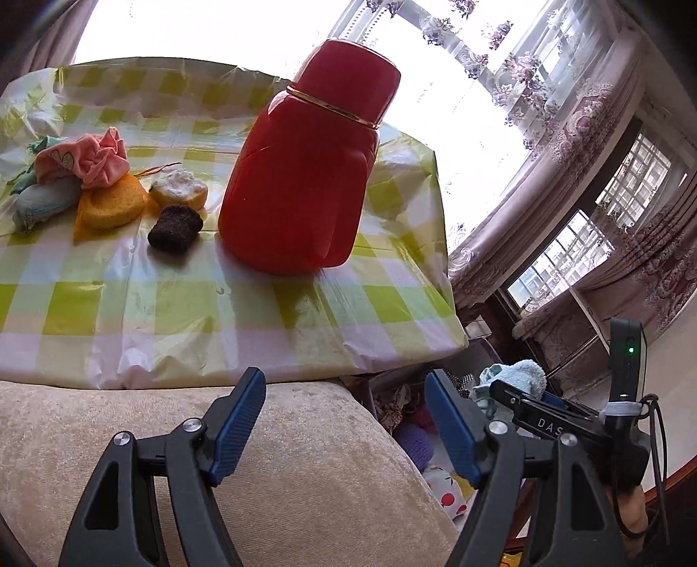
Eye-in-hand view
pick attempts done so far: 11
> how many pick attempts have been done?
11 pick attempts have been done so far.
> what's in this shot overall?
A gripper faces a covered table holding a red flask and some small soft items, with curtained windows behind.
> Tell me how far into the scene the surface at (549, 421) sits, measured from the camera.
0.133m.
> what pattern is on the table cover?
green and white checks
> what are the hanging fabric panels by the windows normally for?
blocking light and giving privacy
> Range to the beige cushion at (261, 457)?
0.111m.
